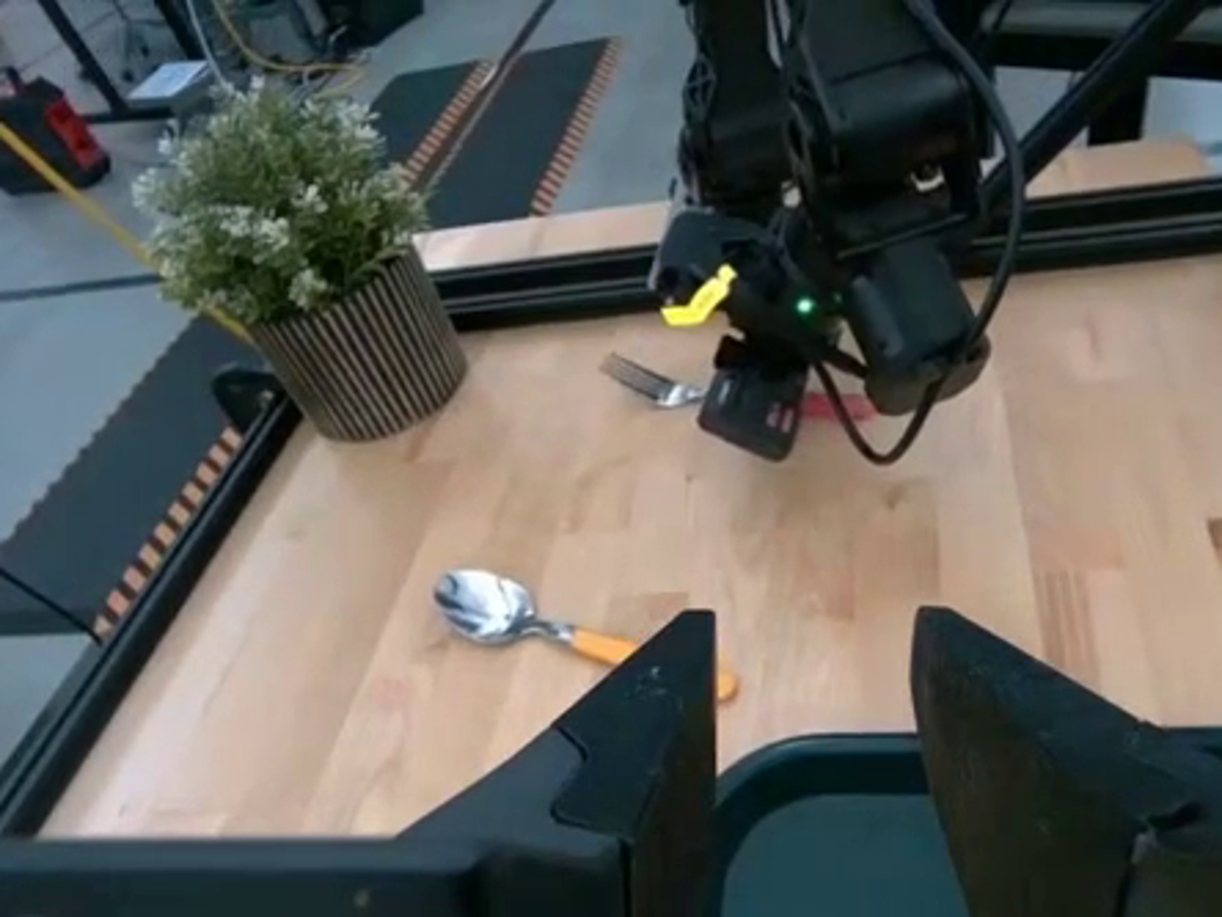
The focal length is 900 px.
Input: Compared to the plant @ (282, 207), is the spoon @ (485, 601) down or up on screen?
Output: down
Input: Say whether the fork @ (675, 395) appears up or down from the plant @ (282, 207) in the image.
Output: down
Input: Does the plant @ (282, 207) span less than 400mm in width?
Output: yes
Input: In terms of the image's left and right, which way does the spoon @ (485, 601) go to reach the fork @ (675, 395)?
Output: right
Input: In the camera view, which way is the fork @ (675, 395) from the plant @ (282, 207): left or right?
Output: right
